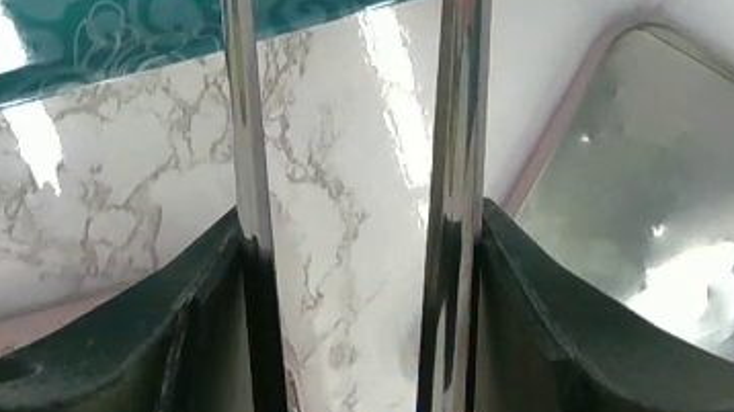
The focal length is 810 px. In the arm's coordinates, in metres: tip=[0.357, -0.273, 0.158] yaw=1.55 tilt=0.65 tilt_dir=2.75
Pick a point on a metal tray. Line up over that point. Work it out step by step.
Metal tray: pixel (675, 185)
Where the gripper would land: (257, 62)
Offset right in the picture ~ 0.179 m
Offset up in the picture ~ -0.066 m
Picture right, in the arm's axes = (cos(yaw), sin(yaw)) = (cos(1.55), sin(1.55)) = (0.021, 1.000)
Picture up, in the arm's axes = (-sin(yaw), cos(yaw)) = (-1.000, 0.021)
Move = offset right * picture right + offset up * picture up = 0.179 * (0.021, 1.000) + (-0.066) * (-1.000, 0.021) = (0.070, 0.178) m
Target = tip + move = (0.357, -0.273) + (0.070, 0.178) = (0.427, -0.095) m
Distance to move = sqrt(0.070**2 + 0.178**2) = 0.191 m
Lined up before the move (within 0.02 m)? 0.191 >= 0.02, so no
